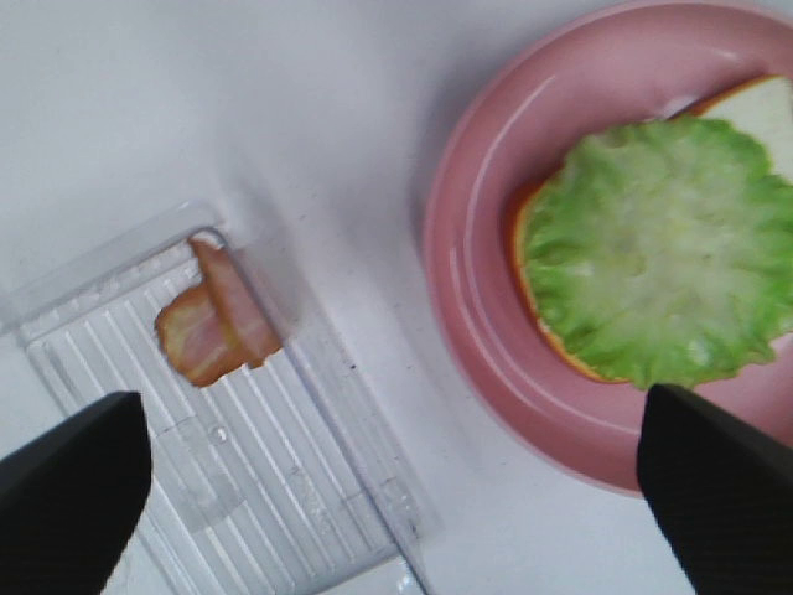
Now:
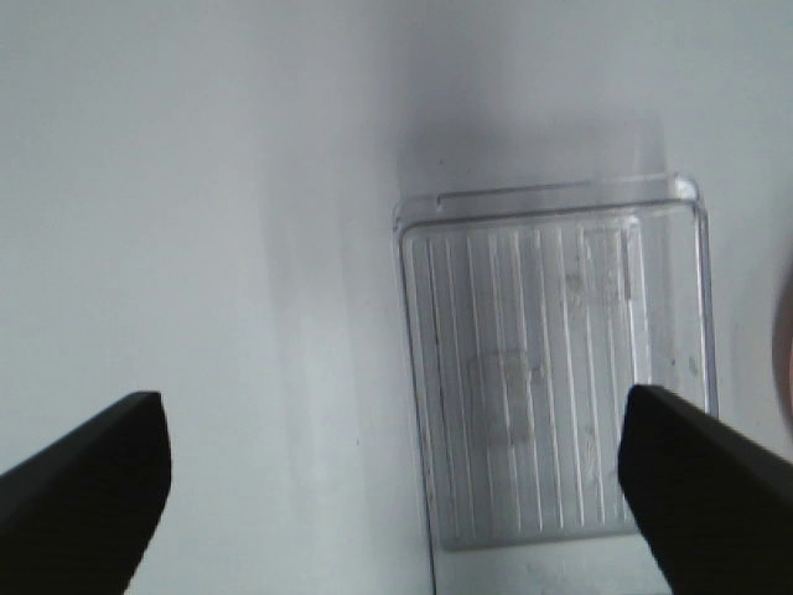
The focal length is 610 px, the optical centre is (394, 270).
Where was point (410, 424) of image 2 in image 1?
hidden
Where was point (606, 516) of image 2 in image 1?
[354, 550]
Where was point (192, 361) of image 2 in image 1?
out of view
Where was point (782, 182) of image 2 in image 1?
[379, 140]
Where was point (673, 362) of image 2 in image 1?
[350, 369]
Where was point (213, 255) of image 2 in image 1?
out of view
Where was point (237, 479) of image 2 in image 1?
out of view
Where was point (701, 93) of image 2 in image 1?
[252, 84]
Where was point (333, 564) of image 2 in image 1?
out of view
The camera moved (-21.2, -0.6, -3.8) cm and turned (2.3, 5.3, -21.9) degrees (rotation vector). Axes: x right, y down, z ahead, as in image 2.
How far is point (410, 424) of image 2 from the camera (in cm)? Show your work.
In image 1: hidden, so can't triangulate
Depth ≈ 32.1 cm
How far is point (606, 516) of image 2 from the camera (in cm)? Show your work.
In image 1: (354, 550)
Lens distortion: small
With the camera's turn undone = (354, 550) rotated by (-2.3, -5.3, 21.9) degrees = (186, 538)
Shift in x = 186 − 606 = -420 px
Pixels from centre = 186 − 394 = -208 px
Depth = (focal length × move right − pixels from centre × move ahead) / shift = (610 × (-21.2) − (-208) × (-3.8)) / (-420) = (-12932 − 790.4) / (-420) = -13722.4 / (-420) = 32.7 cm
